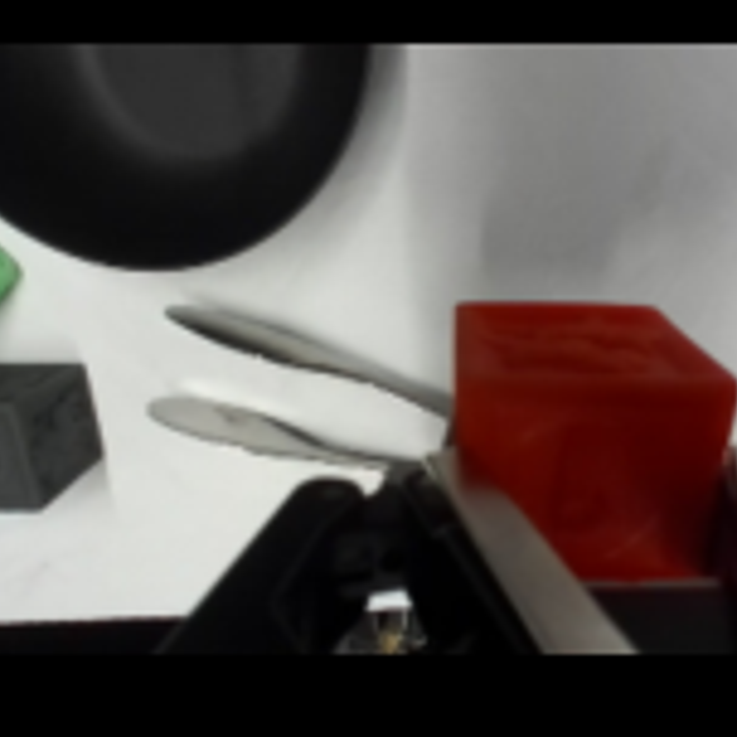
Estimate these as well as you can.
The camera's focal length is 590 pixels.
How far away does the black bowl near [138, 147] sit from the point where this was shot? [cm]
27.2 cm
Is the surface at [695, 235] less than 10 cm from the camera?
nope
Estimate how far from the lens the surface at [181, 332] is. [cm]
30.6 cm
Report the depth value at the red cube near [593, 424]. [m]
0.106 m
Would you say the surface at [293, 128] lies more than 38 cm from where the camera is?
nope
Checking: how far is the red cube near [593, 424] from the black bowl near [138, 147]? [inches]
9.6 in
